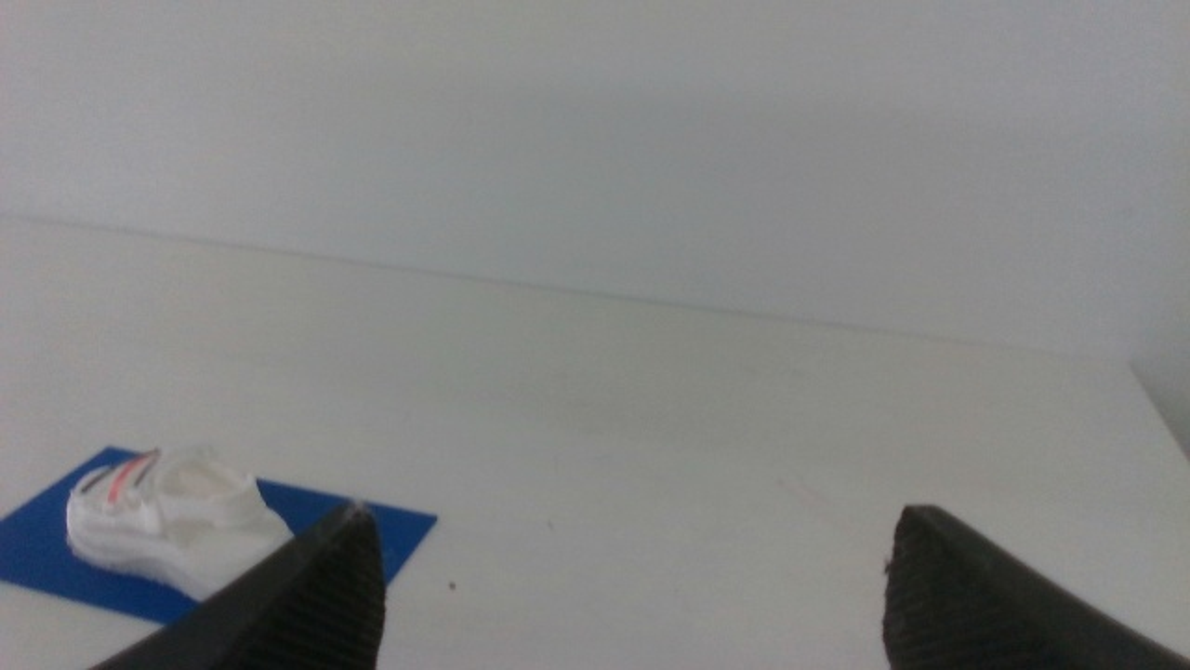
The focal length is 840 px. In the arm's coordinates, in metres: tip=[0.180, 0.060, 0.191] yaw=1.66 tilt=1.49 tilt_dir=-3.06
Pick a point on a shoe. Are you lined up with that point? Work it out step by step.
Shoe: at (171, 520)
Going straight down, the gripper lands: below the picture
Offset right in the picture ≈ -0.179 m
Offset up in the picture ≈ 0.200 m
Picture right, in the arm's axes = (cos(yaw), sin(yaw)) = (cos(1.66), sin(1.66)) = (-0.089, 0.996)
Picture up, in the arm's axes = (-sin(yaw), cos(yaw)) = (-0.996, -0.089)
Move = offset right × picture right + offset up × picture up = -0.179 × (-0.089, 0.996) + 0.200 × (-0.996, -0.089) = (-0.183, -0.196) m
Target = tip + move = (0.180, 0.060) + (-0.183, -0.196) = (-0.003, -0.136) m
Distance to move = √((-0.183)² + (-0.196)²) = 0.268 m
Lined up (within 0.02 m)? 0.268 ≥ 0.02, so no
